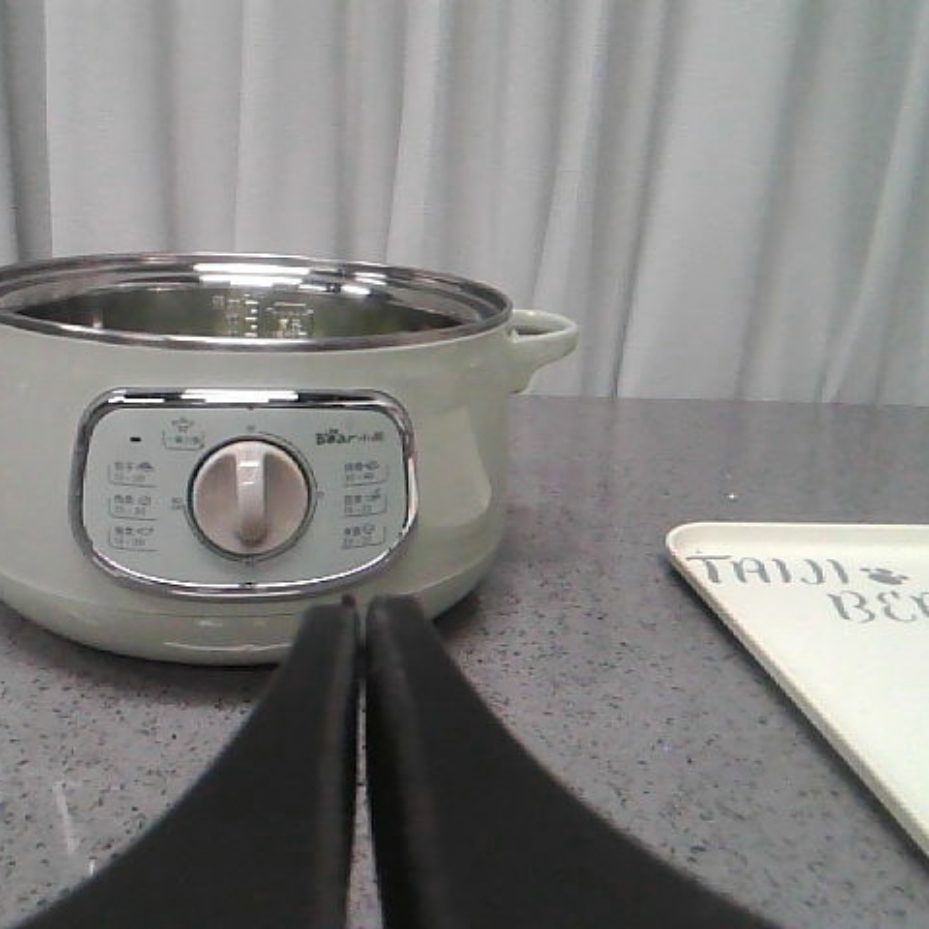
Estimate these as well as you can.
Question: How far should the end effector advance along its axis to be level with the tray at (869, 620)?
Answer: 26.0 centimetres

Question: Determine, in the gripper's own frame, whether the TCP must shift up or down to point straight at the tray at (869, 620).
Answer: down

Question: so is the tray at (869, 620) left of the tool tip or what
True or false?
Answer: false

